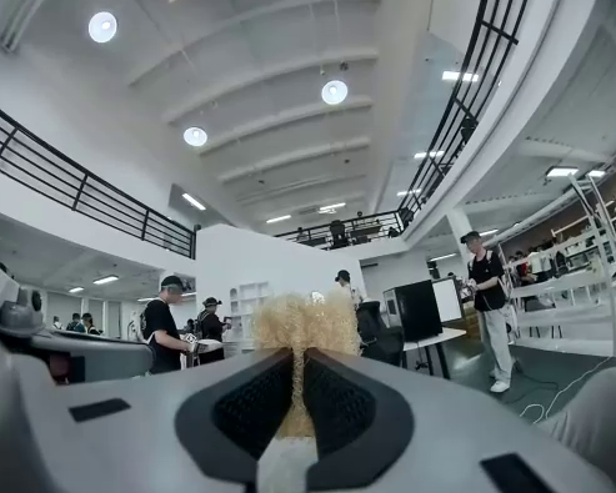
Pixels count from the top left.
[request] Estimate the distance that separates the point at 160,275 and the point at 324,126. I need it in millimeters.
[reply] 5334
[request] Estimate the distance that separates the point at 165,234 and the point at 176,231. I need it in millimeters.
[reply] 408
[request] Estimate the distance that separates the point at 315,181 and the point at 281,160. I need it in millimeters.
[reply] 1462
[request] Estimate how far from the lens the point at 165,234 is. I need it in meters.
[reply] 3.43
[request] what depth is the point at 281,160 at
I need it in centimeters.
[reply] 520
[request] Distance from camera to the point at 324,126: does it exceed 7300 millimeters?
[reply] Nope
